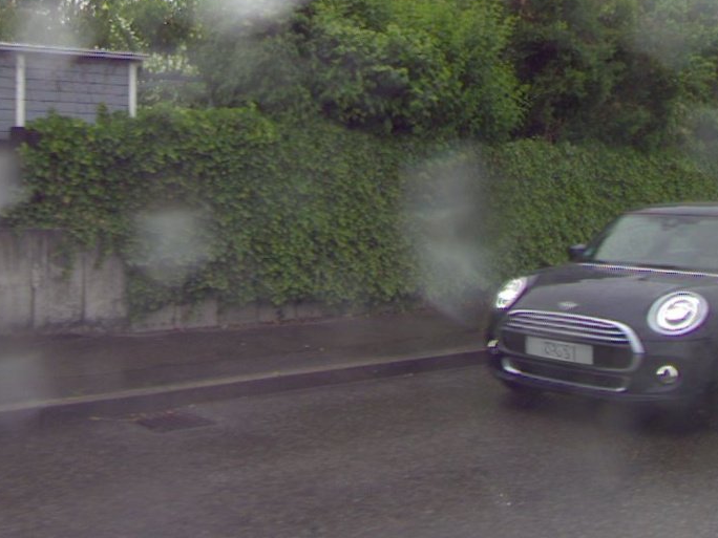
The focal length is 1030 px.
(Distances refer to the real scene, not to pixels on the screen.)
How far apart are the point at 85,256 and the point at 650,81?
9.29m

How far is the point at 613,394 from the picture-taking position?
7771mm

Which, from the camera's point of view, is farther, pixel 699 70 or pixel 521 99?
pixel 699 70

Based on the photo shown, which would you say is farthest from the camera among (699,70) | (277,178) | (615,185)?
(699,70)

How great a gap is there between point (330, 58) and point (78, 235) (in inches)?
133

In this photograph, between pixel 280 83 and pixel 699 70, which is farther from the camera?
pixel 699 70

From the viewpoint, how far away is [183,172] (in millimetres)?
9307

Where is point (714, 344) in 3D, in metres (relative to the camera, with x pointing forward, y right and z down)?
(7.51, 2.31, 0.46)

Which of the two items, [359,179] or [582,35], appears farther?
[582,35]

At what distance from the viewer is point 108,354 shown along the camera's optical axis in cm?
908

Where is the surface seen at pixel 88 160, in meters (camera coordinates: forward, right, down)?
(8.78, -2.36, -0.90)

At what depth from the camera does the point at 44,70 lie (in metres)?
8.67

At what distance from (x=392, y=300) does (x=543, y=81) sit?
3560mm

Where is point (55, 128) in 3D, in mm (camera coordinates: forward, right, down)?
(8526, -2593, -1144)

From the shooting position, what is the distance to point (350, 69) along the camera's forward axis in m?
10.8

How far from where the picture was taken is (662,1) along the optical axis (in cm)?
1684

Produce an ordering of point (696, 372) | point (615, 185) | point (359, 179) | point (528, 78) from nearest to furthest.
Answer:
1. point (696, 372)
2. point (359, 179)
3. point (528, 78)
4. point (615, 185)

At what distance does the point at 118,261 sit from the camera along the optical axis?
908 cm

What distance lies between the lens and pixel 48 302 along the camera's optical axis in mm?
8554

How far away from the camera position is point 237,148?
381 inches

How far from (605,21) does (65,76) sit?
8.00 m

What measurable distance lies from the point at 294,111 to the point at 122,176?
213 cm

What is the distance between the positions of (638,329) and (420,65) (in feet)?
15.4
